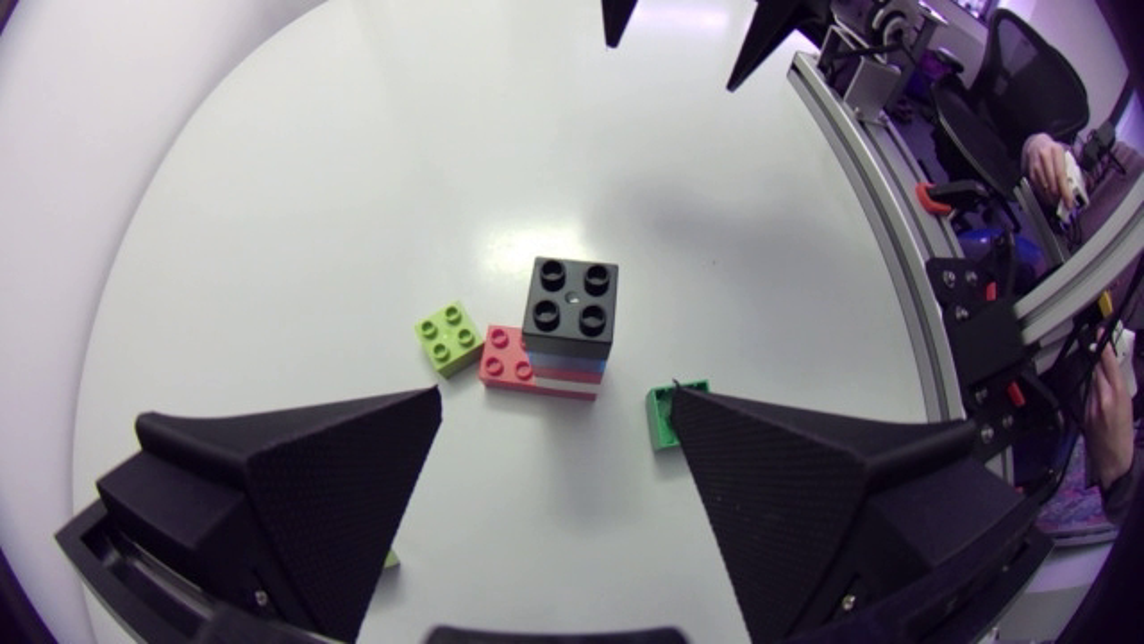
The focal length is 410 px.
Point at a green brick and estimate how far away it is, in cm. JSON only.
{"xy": [451, 338], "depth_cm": 21.9}
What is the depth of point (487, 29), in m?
0.413
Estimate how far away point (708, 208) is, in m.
0.277
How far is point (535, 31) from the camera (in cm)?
40.6
